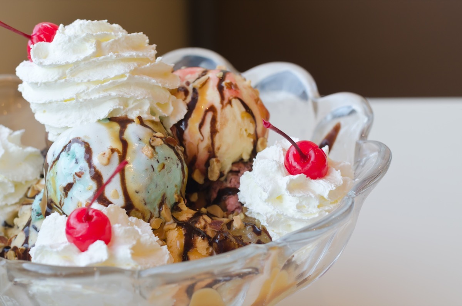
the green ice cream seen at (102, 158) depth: 292 mm
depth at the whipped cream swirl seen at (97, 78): 313 mm
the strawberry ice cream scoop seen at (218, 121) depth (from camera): 340 mm
